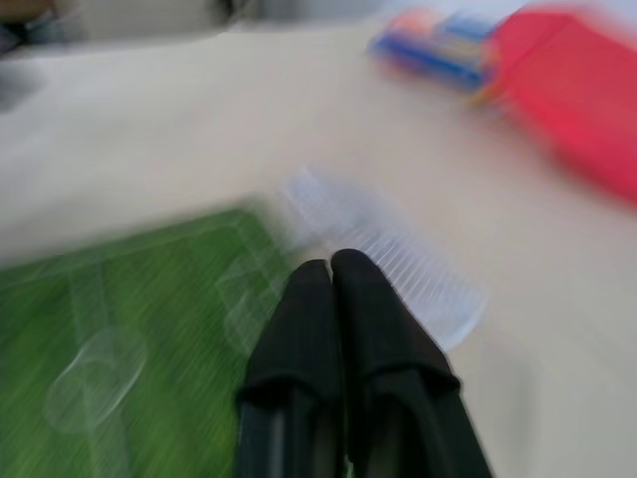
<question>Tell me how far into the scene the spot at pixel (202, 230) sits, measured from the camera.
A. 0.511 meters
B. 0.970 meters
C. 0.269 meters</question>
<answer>C</answer>
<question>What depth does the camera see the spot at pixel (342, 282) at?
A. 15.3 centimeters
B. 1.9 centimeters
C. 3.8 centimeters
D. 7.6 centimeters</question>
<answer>D</answer>
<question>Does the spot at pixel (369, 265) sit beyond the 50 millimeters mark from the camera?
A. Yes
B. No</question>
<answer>A</answer>
